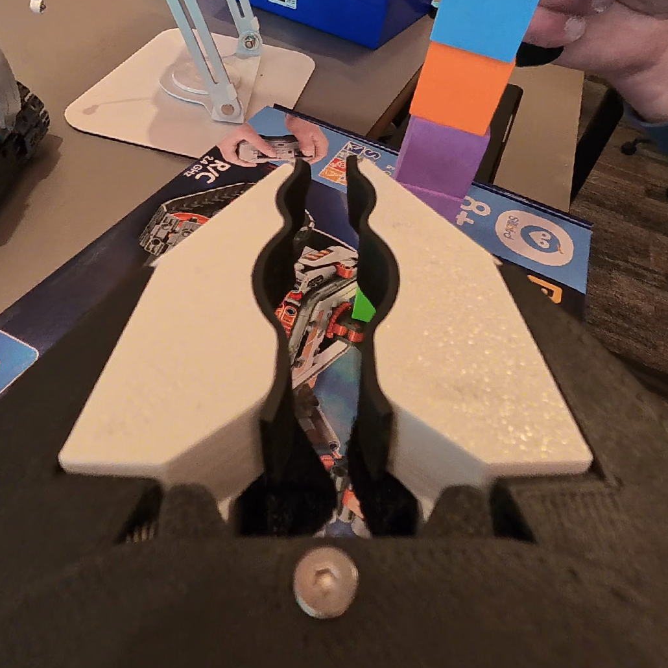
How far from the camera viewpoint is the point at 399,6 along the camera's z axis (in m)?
0.538

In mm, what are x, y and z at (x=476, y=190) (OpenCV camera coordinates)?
(88, -90, 310)

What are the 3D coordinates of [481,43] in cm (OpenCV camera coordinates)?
(4.2, -8.2, 13.3)

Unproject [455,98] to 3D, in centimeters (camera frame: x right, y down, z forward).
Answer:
(3.8, -7.3, 14.8)

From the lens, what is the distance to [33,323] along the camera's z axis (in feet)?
0.678

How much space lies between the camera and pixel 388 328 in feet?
0.274

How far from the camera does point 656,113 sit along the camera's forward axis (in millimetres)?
272

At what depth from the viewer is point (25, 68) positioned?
42.1cm

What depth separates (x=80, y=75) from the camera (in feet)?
1.402

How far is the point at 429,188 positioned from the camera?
6.86 inches

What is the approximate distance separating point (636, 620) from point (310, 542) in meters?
0.030

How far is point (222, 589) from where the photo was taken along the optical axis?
2.17 inches

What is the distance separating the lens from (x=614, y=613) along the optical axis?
0.054m

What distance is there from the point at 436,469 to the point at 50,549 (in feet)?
0.146
